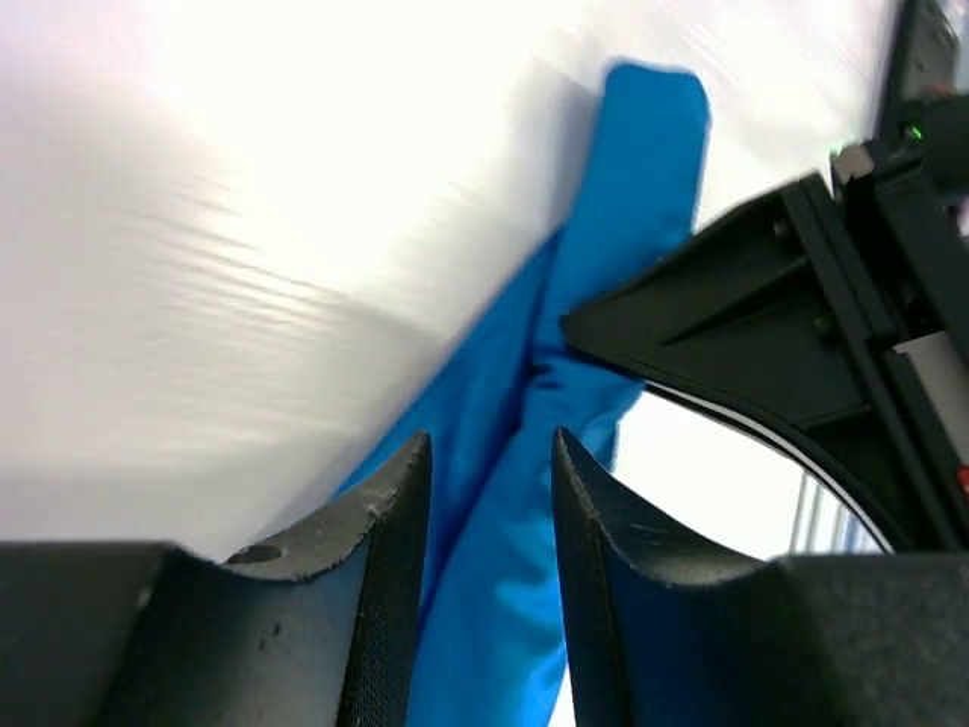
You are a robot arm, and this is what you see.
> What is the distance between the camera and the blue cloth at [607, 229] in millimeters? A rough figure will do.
196
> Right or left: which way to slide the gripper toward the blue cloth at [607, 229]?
right
